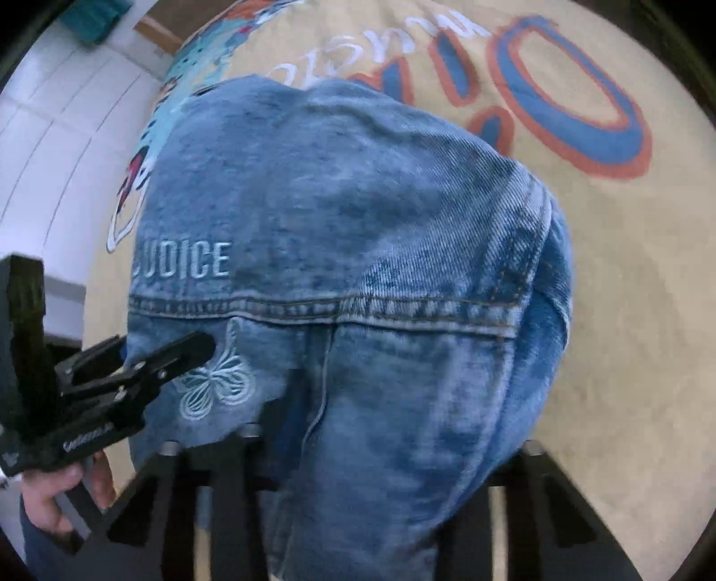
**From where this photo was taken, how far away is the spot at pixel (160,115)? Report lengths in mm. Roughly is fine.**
518mm.

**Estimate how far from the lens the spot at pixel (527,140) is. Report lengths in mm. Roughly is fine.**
113mm.

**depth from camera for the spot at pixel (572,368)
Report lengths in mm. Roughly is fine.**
92mm.

